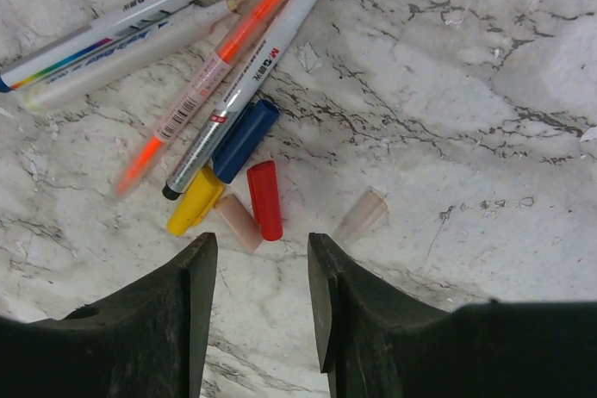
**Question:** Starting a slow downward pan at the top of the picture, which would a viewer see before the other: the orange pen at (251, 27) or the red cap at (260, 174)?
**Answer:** the orange pen

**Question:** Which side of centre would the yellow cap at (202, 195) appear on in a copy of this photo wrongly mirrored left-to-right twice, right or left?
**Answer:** left

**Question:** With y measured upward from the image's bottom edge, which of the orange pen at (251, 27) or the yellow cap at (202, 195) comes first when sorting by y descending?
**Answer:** the orange pen

